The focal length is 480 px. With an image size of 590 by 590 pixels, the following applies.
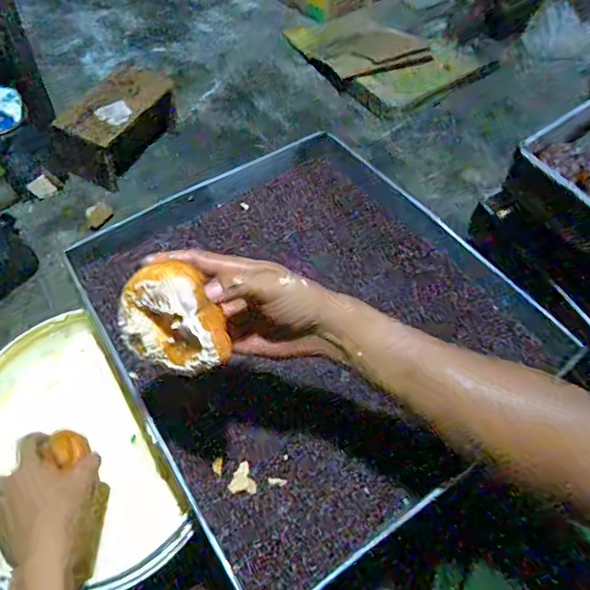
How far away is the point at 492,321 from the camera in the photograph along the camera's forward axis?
64.2 centimetres

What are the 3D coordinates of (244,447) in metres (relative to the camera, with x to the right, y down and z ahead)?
(-0.056, 0.157, 0.528)

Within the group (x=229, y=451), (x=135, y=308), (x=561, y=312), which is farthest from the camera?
(x=561, y=312)

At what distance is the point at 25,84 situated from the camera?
122.2 cm

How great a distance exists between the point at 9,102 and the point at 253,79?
2.360 ft

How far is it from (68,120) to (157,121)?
0.740 feet

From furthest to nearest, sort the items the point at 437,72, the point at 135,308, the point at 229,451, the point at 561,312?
the point at 437,72 → the point at 561,312 → the point at 229,451 → the point at 135,308

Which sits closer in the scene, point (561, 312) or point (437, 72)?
point (561, 312)

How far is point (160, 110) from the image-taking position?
1188mm

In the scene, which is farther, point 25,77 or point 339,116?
point 339,116

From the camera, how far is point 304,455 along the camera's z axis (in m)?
0.53

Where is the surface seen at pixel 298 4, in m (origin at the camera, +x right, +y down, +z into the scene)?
(0.011, -1.092, 1.688)

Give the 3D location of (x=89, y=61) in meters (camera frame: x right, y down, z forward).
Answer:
(-0.723, -0.821, 1.533)

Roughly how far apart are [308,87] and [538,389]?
129.7 cm

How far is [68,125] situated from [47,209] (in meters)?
0.22

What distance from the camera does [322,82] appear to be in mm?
1456

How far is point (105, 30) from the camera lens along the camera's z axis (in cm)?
160.5

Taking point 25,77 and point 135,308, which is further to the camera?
point 25,77

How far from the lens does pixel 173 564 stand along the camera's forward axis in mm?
744

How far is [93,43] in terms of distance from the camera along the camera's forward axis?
1568 mm

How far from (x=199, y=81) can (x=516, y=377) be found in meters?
1.40

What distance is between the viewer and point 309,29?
5.608 ft

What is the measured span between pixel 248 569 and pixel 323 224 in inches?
17.47
